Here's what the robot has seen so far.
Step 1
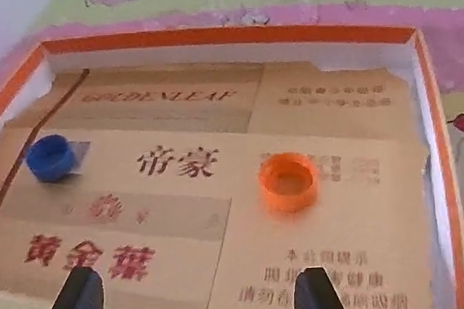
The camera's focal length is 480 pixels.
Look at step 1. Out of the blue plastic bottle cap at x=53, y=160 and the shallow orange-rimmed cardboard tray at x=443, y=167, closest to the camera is the shallow orange-rimmed cardboard tray.
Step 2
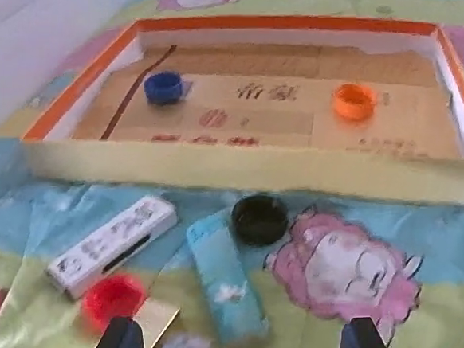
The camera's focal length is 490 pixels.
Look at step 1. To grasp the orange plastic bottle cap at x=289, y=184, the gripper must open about 3 cm.
